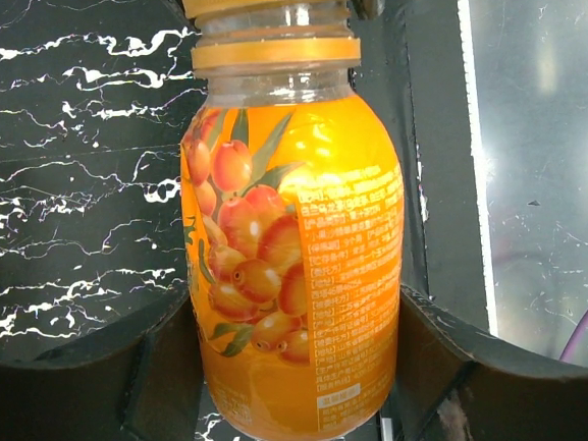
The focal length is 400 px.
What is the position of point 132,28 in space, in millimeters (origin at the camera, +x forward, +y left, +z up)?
(467, 185, 222)

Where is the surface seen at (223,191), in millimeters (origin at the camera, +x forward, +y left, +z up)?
(86, 15, 6)

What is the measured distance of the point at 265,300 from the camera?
0.089m

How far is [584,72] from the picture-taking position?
0.407m

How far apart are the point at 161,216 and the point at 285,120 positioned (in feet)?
1.316

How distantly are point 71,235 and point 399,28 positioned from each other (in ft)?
1.439

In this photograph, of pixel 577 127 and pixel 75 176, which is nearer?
pixel 577 127

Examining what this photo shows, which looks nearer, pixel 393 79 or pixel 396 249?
pixel 396 249

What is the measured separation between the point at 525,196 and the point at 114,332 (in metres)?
0.434

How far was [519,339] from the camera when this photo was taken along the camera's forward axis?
407 millimetres

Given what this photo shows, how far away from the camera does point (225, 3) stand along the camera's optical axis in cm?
8.2

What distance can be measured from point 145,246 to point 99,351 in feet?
1.333

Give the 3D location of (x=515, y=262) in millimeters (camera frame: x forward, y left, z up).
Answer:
(410, -235, -44)

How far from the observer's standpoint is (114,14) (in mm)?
470

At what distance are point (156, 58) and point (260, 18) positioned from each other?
434mm

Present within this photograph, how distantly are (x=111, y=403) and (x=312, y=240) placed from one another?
4.9 centimetres

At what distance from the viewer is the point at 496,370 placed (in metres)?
0.065

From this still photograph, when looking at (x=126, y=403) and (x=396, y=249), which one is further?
(x=396, y=249)

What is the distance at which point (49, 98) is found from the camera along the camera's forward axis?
47.6 cm

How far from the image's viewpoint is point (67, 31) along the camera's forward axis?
476mm

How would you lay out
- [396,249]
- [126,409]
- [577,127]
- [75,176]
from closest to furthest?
[126,409]
[396,249]
[577,127]
[75,176]

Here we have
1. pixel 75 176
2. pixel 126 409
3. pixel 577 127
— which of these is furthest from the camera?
pixel 75 176

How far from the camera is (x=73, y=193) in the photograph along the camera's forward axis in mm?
469
